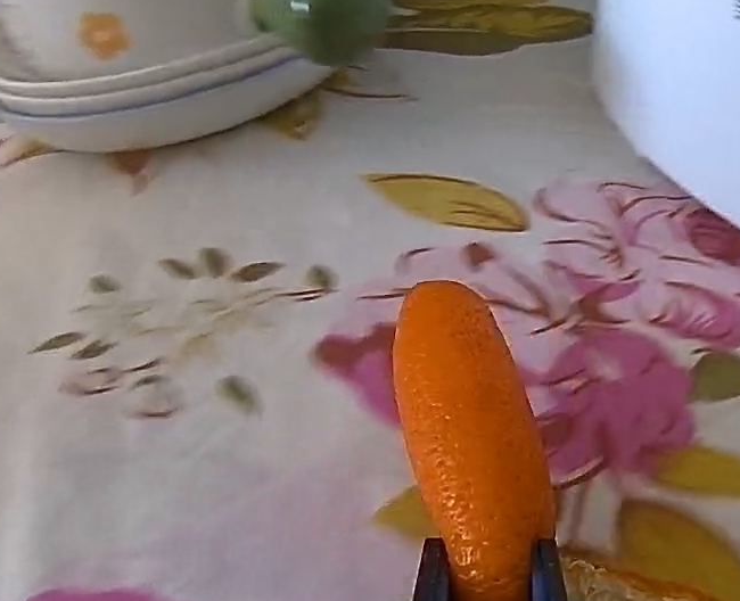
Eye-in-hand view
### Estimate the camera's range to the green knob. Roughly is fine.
Its depth is about 18 centimeters.

